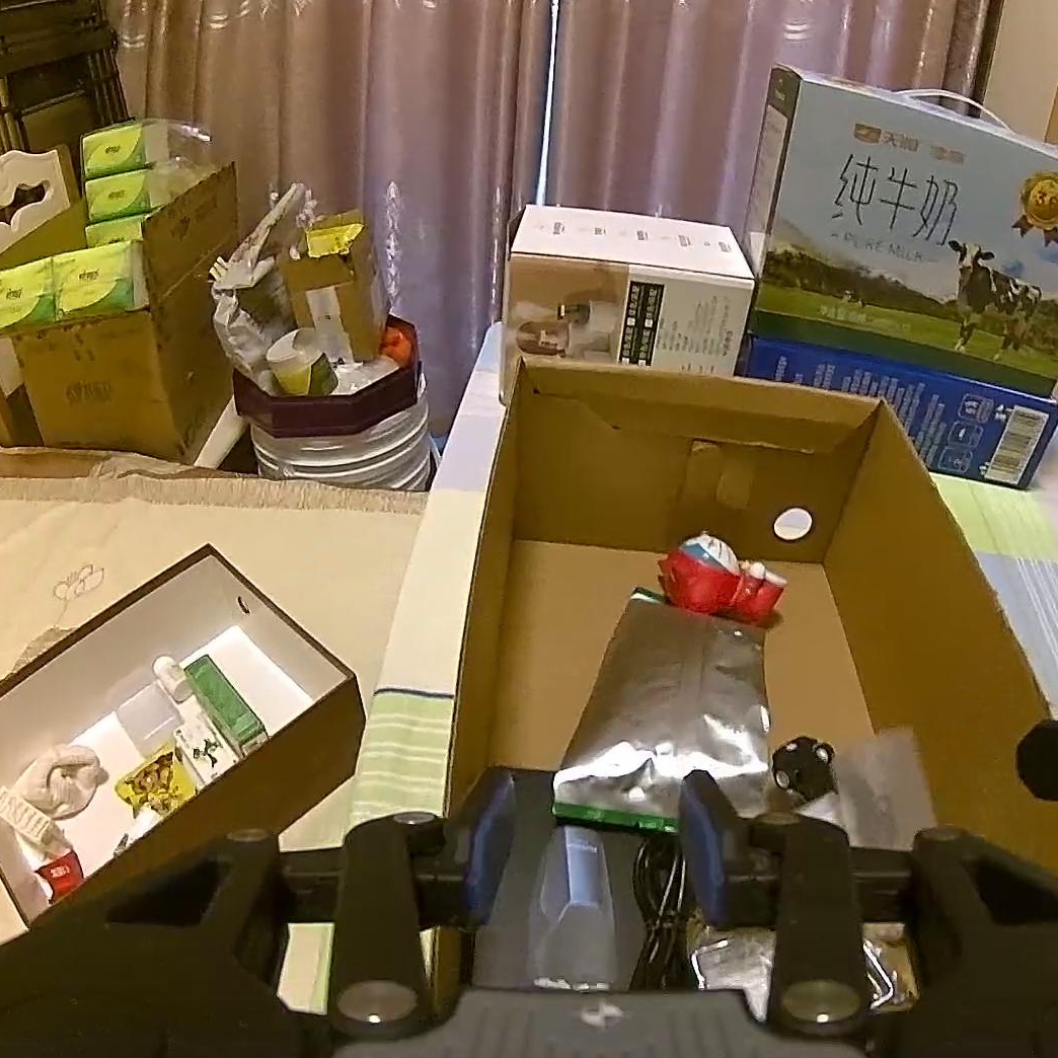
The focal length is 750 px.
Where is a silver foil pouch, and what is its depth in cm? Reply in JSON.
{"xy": [680, 693], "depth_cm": 32.2}
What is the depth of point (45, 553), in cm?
80.0
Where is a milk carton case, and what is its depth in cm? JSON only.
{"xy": [916, 231], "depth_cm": 46.5}
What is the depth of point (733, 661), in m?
0.34
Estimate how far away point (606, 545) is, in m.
0.48
